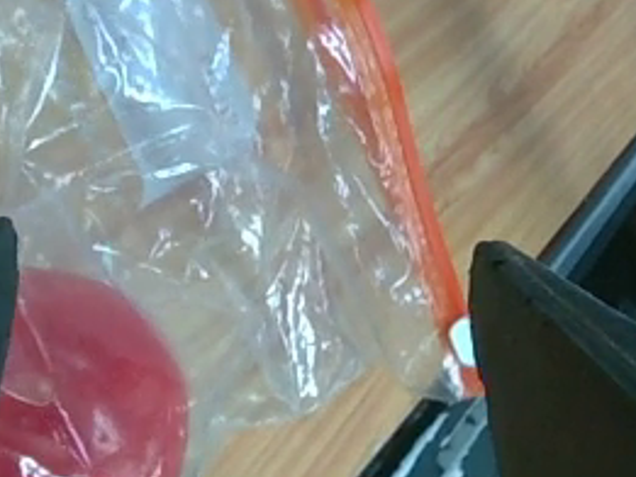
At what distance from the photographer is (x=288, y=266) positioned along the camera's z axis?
0.36 m

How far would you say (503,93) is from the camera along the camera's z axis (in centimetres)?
48.5

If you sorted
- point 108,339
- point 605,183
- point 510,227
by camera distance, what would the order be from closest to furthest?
point 108,339, point 510,227, point 605,183

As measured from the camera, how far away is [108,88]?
12.29 inches

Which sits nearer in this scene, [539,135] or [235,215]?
[235,215]

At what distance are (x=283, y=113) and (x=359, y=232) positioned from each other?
58 mm

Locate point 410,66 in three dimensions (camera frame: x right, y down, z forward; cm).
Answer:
(4.2, -7.9, 43.4)

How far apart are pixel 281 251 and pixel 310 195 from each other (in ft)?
0.10

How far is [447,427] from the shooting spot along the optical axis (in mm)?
407

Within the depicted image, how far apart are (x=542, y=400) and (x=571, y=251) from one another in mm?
394

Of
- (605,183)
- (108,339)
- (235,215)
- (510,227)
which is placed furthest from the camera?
(605,183)

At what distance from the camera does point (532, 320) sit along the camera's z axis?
120 mm

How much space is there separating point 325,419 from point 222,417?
48 mm

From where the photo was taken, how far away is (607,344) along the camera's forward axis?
0.10 m

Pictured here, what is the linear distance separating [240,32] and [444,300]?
130mm

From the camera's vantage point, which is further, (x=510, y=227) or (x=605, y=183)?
(x=605, y=183)

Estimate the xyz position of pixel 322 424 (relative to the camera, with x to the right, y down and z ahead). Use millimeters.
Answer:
(1, 67, 358)

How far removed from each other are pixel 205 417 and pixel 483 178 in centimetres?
20.0

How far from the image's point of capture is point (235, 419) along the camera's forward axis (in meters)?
0.33

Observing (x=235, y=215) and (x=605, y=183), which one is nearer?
(x=235, y=215)

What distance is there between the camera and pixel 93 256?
0.30 meters

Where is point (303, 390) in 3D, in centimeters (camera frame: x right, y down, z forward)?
(-0.6, 5.4, 35.3)

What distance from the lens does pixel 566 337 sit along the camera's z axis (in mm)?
107
